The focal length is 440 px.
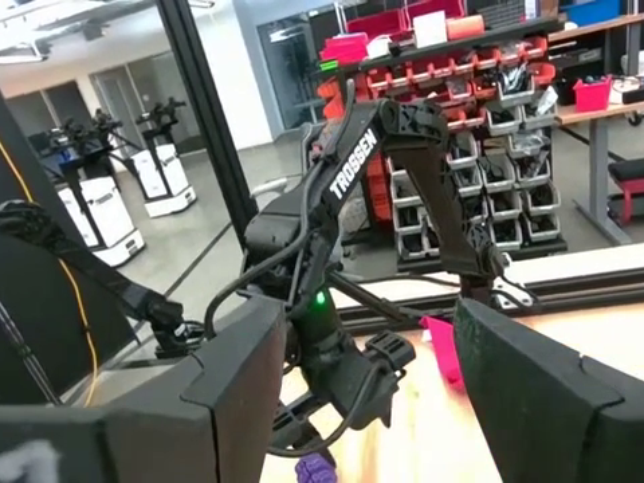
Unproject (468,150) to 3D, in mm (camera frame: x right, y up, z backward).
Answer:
(754, 464, -2209)

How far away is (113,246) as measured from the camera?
3.796 metres

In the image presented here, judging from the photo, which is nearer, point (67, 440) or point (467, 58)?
point (67, 440)

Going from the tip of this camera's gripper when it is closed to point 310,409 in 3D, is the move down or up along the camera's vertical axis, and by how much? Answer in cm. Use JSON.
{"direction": "down", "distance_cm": 14.8}

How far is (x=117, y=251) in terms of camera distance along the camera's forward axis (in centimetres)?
382.2

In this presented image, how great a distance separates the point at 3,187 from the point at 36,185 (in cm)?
15.4

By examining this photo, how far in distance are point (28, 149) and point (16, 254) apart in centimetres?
53.7

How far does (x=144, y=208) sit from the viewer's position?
509.5 cm

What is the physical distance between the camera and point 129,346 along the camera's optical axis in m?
2.599

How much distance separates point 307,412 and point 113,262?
3834 mm

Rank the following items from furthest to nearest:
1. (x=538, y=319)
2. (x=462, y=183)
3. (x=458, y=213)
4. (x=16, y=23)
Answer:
(x=16, y=23), (x=462, y=183), (x=538, y=319), (x=458, y=213)

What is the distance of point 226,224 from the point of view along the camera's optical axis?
429.1 centimetres

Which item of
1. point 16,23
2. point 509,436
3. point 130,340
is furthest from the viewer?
point 16,23

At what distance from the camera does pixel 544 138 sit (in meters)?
2.050

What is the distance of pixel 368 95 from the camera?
235.1 cm

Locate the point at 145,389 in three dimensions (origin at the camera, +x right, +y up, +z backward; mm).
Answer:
(-25, -21, -62)

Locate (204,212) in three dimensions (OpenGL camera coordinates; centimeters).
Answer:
(-131.9, 32.5, -488.9)

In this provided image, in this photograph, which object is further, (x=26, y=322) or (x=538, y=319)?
(x=26, y=322)

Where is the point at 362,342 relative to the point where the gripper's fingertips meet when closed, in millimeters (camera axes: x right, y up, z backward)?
(61, -160, -657)

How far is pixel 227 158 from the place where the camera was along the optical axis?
0.690 m

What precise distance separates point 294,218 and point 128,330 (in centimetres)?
256.2

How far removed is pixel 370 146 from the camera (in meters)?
0.463

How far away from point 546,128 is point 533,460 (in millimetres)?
2309

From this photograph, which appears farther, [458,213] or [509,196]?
[509,196]

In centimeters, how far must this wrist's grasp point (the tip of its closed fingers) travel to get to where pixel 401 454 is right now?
50.9

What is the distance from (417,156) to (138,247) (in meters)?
3.931

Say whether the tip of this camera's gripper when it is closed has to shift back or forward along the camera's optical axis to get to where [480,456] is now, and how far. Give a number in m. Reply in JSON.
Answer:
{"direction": "forward", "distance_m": 0.404}
